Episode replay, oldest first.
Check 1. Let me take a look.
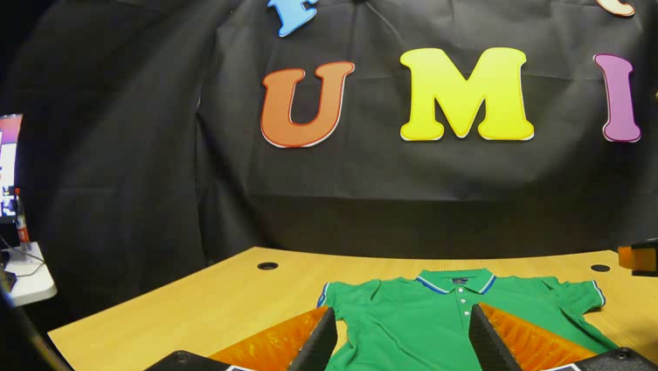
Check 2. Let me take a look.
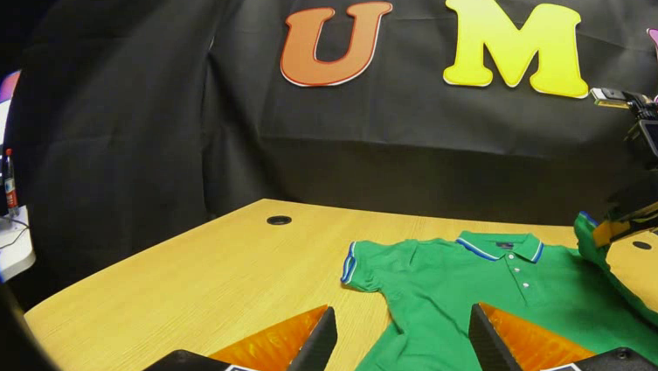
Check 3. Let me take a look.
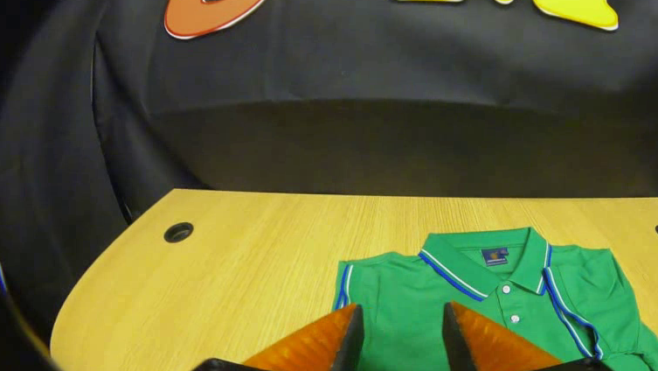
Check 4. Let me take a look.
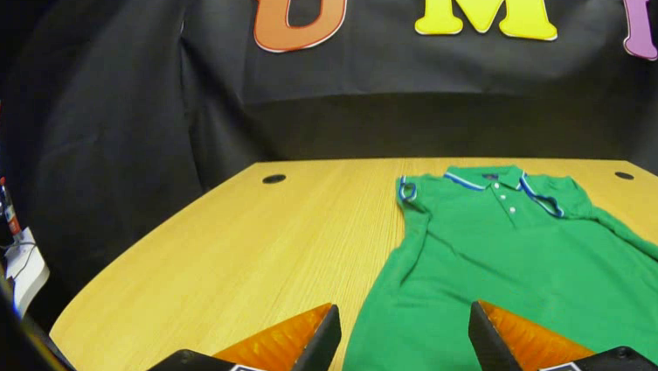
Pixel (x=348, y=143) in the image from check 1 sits 29 inches from the camera.
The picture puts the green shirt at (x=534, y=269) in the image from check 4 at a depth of 8 inches.
